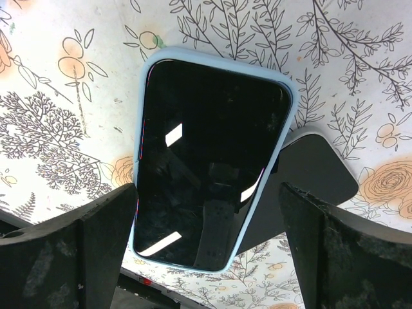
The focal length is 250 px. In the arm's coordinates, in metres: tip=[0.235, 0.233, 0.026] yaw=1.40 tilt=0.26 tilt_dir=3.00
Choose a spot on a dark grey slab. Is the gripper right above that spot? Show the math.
Dark grey slab: pixel (312, 177)
Going straight down, the gripper lands at: (205, 188)
Error right in the image ≈ 0.067 m
Error up in the image ≈ -0.002 m
Image right, in the arm's axes = (cos(yaw), sin(yaw)) = (cos(1.40), sin(1.40)) = (0.170, 0.985)
Image up, in the arm's axes = (-sin(yaw), cos(yaw)) = (-0.985, 0.170)
Move = error right × image right + error up × image up = 0.067 × (0.170, 0.985) + (-0.002) × (-0.985, 0.170) = (0.013, 0.066) m
Target = tip + move = (0.235, 0.233) + (0.013, 0.066) = (0.248, 0.299) m
Distance to move = √(0.013² + 0.066²) = 0.067 m
Lined up (within 0.02 m)? 0.067 ≥ 0.02, so no
